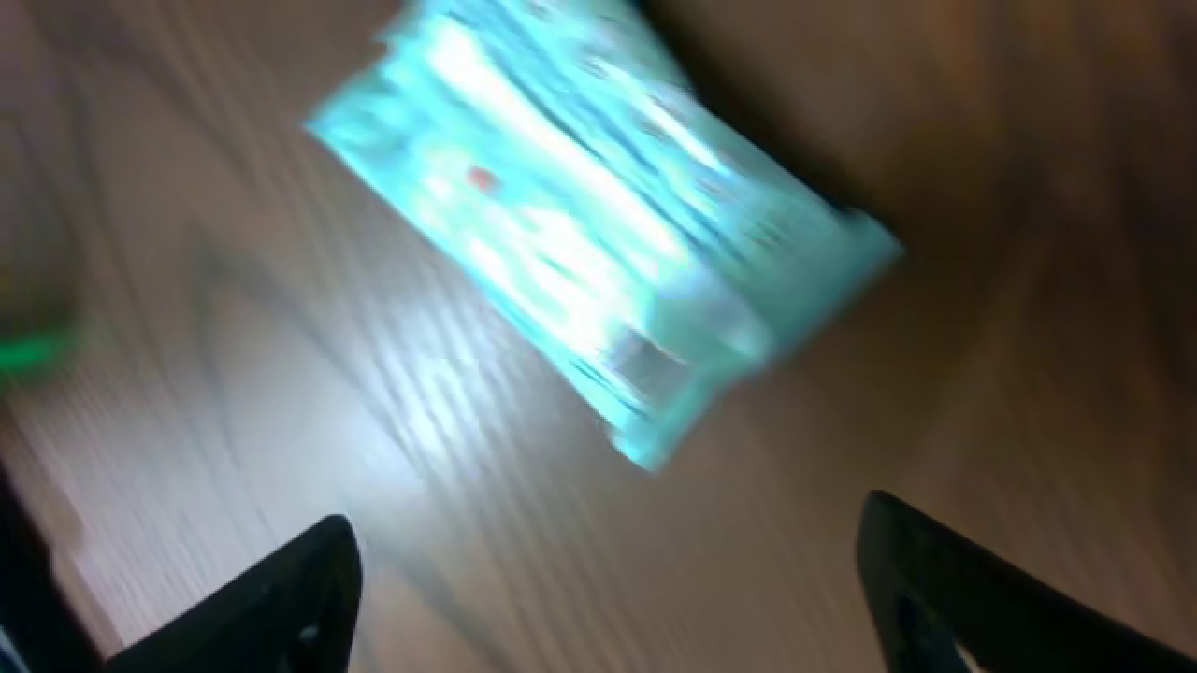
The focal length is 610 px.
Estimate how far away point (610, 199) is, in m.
0.138
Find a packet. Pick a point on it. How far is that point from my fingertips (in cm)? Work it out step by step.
Where the fingertips would meet: pixel (591, 556), depth ≈ 9.5 cm
Packet: pixel (590, 242), depth ≈ 14.3 cm
Ahead = object depth − fingertip depth = 14.3 − 9.5 = 4.8 cm
Right of the fingertips ≈ 0.0 cm
Down from the fingertips ≈ -5.6 cm
Total distance = √(ahead² + right² + down²) = √(4.8² + 0.0² + (-5.6)²) = 7.4 cm
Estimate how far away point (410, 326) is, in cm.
18.9
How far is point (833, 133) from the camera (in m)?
0.145
